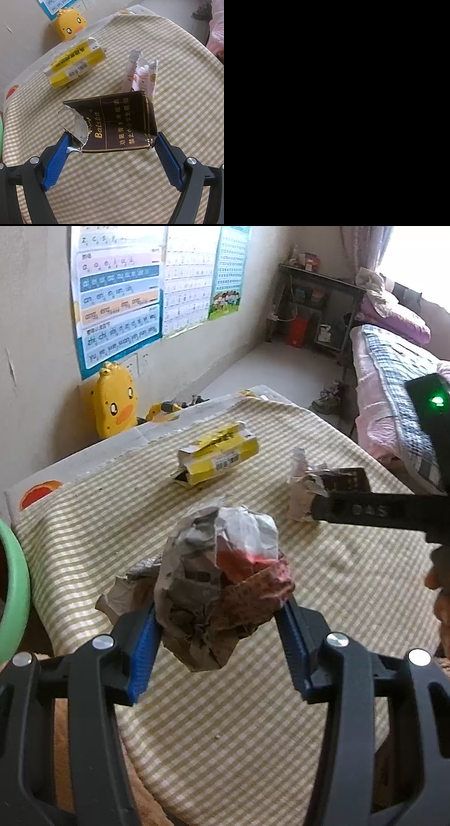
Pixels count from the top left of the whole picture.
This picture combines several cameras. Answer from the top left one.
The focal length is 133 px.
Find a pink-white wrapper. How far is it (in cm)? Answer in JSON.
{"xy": [141, 74], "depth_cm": 20.8}
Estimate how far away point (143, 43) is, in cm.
26.4
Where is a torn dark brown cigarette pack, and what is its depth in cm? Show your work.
Position in the image: (119, 125)
Opposite edges: (107, 95), (114, 151)
Size in the image = √((114 - 107)² + (151 - 95)²) = 56 px
True size ≈ 4.6 cm
Distance from the camera = focal length × true size / size in the image = 133 × 4.6 / 56 = 10.9 cm
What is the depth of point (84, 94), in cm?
24.6
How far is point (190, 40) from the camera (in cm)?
24.0
